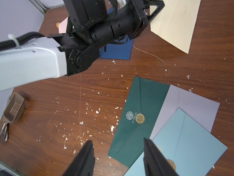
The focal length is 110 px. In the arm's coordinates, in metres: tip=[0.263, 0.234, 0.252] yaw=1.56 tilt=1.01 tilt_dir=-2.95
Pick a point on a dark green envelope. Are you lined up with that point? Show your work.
Dark green envelope: at (137, 113)
Where the gripper would land if it went straight down: (142, 149)
Gap right in the image ≈ -0.003 m
Gap up in the image ≈ 0.084 m
Image right, in the arm's axes = (cos(yaw), sin(yaw)) = (cos(1.56), sin(1.56)) = (0.011, 1.000)
Image up, in the arm's axes = (-sin(yaw), cos(yaw)) = (-1.000, 0.011)
Move = gap right × image right + gap up × image up = -0.003 × (0.011, 1.000) + 0.084 × (-1.000, 0.011) = (-0.084, -0.002) m
New position = tip + move = (0.263, 0.234) + (-0.084, -0.002) = (0.179, 0.232) m
Distance to move = √((-0.084)² + (-0.002)²) = 0.084 m
Lined up (within 0.02 m)? 0.084 ≥ 0.02, so no
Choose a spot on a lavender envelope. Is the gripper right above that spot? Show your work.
Lavender envelope: at (191, 106)
Where the gripper would land if it went straight down: (142, 149)
Gap right in the image ≈ 0.136 m
Gap up in the image ≈ 0.089 m
Image right, in the arm's axes = (cos(yaw), sin(yaw)) = (cos(1.56), sin(1.56)) = (0.011, 1.000)
Image up, in the arm's axes = (-sin(yaw), cos(yaw)) = (-1.000, 0.011)
Move = gap right × image right + gap up × image up = 0.136 × (0.011, 1.000) + 0.089 × (-1.000, 0.011) = (-0.088, 0.137) m
New position = tip + move = (0.263, 0.234) + (-0.088, 0.137) = (0.175, 0.371) m
Distance to move = √((-0.088)² + 0.137²) = 0.163 m
Lined up (within 0.02 m)? 0.163 ≥ 0.02, so no
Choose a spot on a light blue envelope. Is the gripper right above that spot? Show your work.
Light blue envelope: at (182, 146)
Where the gripper would land if it went straight down: (142, 149)
Gap right in the image ≈ 0.094 m
Gap up in the image ≈ 0.004 m
Image right, in the arm's axes = (cos(yaw), sin(yaw)) = (cos(1.56), sin(1.56)) = (0.011, 1.000)
Image up, in the arm's axes = (-sin(yaw), cos(yaw)) = (-1.000, 0.011)
Move = gap right × image right + gap up × image up = 0.094 × (0.011, 1.000) + 0.004 × (-1.000, 0.011) = (-0.003, 0.094) m
New position = tip + move = (0.263, 0.234) + (-0.003, 0.094) = (0.260, 0.328) m
Distance to move = √((-0.003)² + 0.094²) = 0.094 m
Lined up (within 0.02 m)? 0.094 ≥ 0.02, so no
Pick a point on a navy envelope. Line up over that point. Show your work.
Navy envelope: at (118, 50)
Where the gripper would land if it went straight down: (142, 149)
Gap right in the image ≈ -0.052 m
Gap up in the image ≈ 0.315 m
Image right, in the arm's axes = (cos(yaw), sin(yaw)) = (cos(1.56), sin(1.56)) = (0.011, 1.000)
Image up, in the arm's axes = (-sin(yaw), cos(yaw)) = (-1.000, 0.011)
Move = gap right × image right + gap up × image up = -0.052 × (0.011, 1.000) + 0.315 × (-1.000, 0.011) = (-0.316, -0.049) m
New position = tip + move = (0.263, 0.234) + (-0.316, -0.049) = (-0.053, 0.185) m
Distance to move = √((-0.316)² + (-0.049)²) = 0.320 m
Already lined up (within 0.02 m)? 0.320 ≥ 0.02, so no
